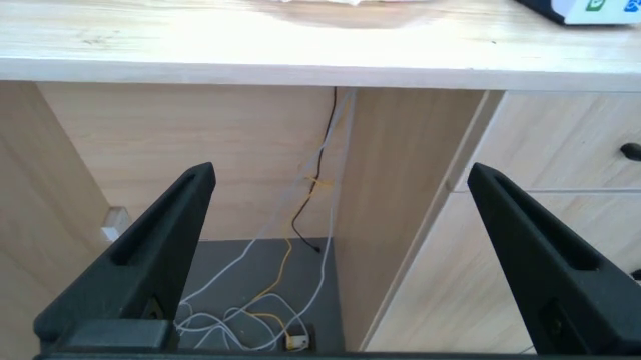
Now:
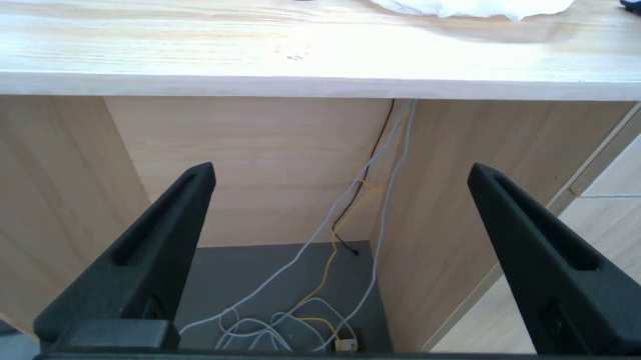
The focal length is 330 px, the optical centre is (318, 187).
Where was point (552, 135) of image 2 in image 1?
[436, 127]
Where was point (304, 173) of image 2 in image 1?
[255, 168]
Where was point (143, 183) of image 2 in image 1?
[94, 177]
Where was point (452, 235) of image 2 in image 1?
[378, 231]
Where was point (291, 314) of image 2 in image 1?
[245, 309]
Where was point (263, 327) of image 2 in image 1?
[215, 322]
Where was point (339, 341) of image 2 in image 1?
[289, 337]
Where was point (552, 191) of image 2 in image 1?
[435, 186]
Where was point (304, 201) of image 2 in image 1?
[260, 196]
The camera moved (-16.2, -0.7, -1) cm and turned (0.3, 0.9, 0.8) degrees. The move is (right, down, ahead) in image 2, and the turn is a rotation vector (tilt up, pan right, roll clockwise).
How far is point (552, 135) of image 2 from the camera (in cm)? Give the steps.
In image 1: (436, 127)
Lens distortion: small
Without the rotation = (436, 127) rotated by (-0.3, -0.9, -0.8) degrees = (429, 128)
Parallax in x = 429 - 552 = -123 px
Pixels from centre = 429 - 318 = 111 px
Depth = (focal length * move right - pixels from centre * move ahead) / parallax = (330 * (-16.2) - 111 * (-1)) / (-123) = (-5346 - (-111)) / (-123) = -5235 / (-123) = 42.6 cm
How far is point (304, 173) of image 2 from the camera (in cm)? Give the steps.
In image 1: (255, 168)
Lens distortion: small
Without the rotation = (255, 168) rotated by (-0.3, -0.9, -0.8) degrees = (249, 171)
Parallax in x = 249 - 304 = -55 px
Pixels from centre = 249 - 318 = -69 px
Depth = (focal length * move right - pixels from centre * move ahead) / parallax = (330 * (-16.2) - (-69) * (-1)) / (-55) = (-5346 - 69) / (-55) = -5415 / (-55) = 98.5 cm
